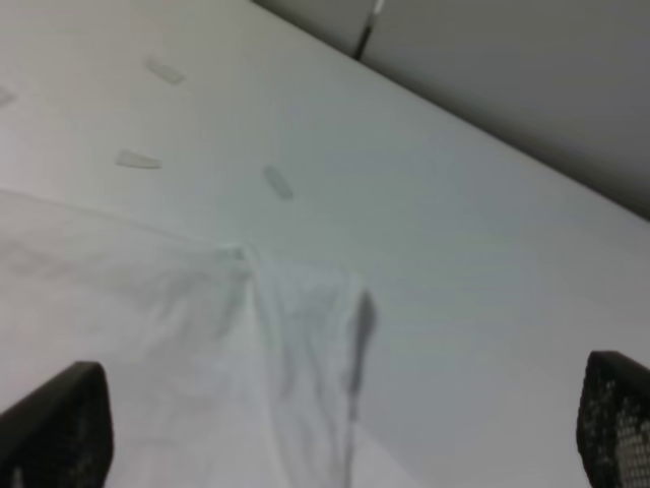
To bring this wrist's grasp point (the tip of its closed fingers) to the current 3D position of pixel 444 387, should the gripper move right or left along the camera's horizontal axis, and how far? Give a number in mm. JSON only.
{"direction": "right", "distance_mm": 82}

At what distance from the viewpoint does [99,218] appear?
16.70 inches

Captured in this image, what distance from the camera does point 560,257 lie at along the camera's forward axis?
52.8cm

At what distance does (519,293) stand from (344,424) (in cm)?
19.0

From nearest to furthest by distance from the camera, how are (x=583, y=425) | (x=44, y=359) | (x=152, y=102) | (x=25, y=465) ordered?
(x=25, y=465)
(x=583, y=425)
(x=44, y=359)
(x=152, y=102)

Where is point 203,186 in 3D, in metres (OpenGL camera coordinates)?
(-0.089, 0.046, -0.461)

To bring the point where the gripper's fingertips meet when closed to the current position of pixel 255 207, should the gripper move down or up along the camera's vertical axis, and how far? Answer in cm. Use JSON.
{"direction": "up", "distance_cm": 6.1}

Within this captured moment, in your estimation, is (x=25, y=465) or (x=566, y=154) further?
(x=566, y=154)

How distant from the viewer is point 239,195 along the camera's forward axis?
466 millimetres

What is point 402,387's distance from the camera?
16.90 inches

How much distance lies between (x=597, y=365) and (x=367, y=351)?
0.33 metres

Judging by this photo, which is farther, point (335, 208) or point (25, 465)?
point (335, 208)

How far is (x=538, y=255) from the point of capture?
52.3 cm

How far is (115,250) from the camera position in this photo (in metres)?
0.42

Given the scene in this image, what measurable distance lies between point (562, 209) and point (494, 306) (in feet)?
0.44

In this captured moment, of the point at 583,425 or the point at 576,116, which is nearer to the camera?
the point at 583,425

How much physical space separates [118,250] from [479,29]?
13.26 inches

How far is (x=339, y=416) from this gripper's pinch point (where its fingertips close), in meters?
0.30

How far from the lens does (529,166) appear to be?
1.873ft

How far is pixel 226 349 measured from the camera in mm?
406

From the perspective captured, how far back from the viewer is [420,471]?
405 millimetres

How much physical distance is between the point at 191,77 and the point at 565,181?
1.145 feet

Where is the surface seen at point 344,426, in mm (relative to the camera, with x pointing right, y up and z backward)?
(15, -117, -404)

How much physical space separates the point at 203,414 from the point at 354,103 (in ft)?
0.99

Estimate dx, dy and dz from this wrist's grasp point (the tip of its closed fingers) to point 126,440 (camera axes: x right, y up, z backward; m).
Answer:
(-0.120, -0.082, -0.243)

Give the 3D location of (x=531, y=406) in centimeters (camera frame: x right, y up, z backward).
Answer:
(15.3, -11.6, -45.2)

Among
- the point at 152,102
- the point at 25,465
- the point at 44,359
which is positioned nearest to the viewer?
the point at 25,465
